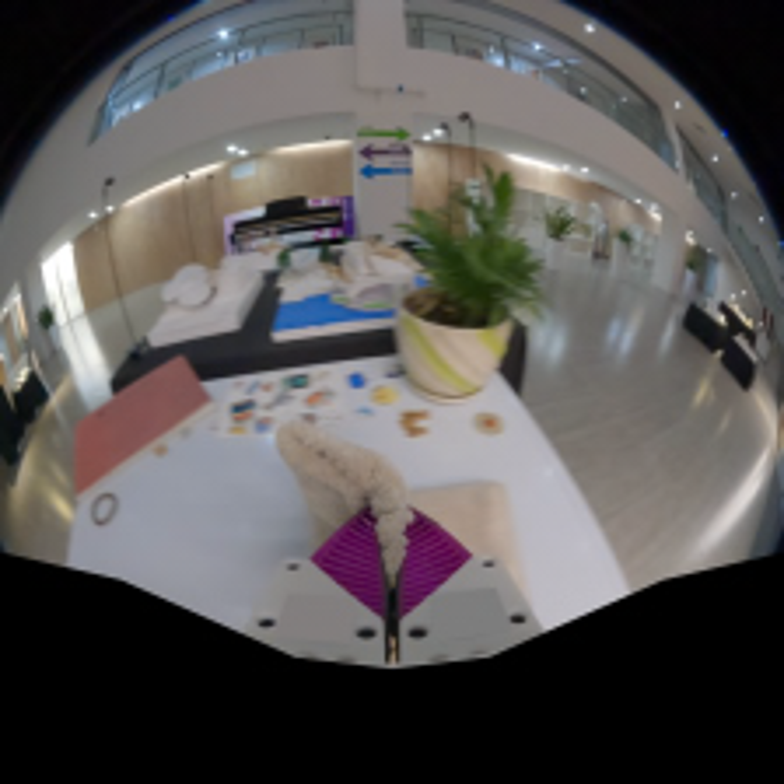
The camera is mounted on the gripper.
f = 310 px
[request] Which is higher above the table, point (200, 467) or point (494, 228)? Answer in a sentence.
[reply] It's point (494, 228).
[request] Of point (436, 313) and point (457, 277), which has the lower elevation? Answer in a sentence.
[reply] Point (436, 313) is lower.
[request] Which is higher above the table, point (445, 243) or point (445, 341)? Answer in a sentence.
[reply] Point (445, 243) is higher.
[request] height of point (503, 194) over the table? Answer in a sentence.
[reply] It's 0.33 metres up.
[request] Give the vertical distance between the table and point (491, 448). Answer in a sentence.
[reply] It's 0.00 metres up.
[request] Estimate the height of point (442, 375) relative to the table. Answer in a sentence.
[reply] Its height is 0.07 metres.
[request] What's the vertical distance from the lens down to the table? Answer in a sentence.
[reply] It's 0.33 metres up.
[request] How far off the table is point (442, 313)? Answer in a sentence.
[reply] Its height is 0.13 metres.
